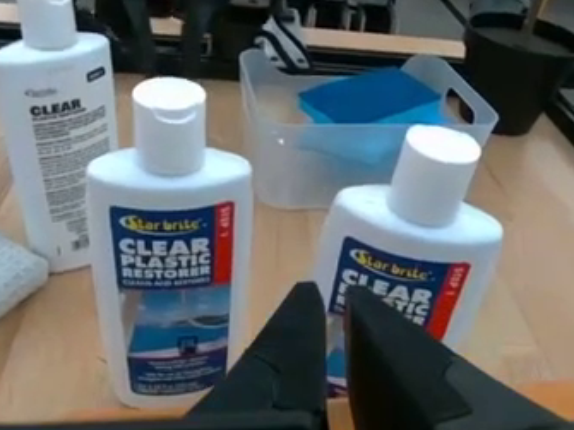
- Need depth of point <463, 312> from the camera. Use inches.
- roughly 9.0 inches
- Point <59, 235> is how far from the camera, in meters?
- roughly 0.343 meters
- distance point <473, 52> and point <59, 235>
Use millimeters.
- roughly 437 millimeters
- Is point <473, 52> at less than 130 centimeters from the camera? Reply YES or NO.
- YES
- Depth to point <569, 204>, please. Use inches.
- roughly 19.7 inches
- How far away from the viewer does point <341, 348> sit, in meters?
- roughly 0.090 meters
